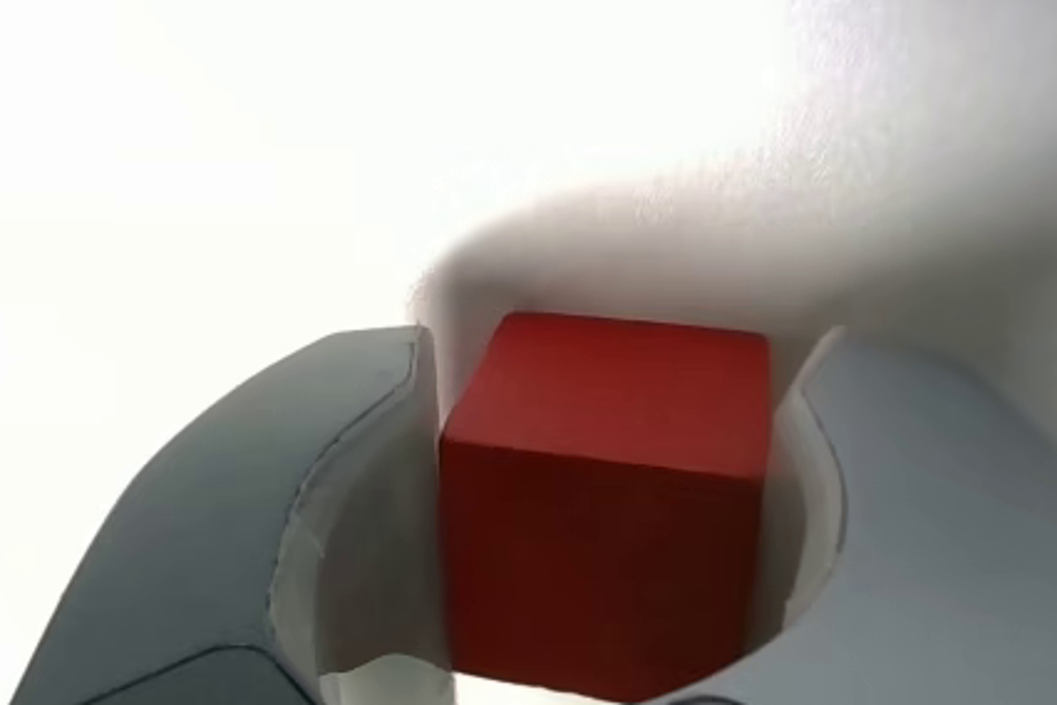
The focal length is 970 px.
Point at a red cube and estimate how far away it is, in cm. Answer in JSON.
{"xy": [601, 443], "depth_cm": 11.6}
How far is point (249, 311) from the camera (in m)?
0.167
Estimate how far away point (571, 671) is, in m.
0.128
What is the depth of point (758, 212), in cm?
13.4
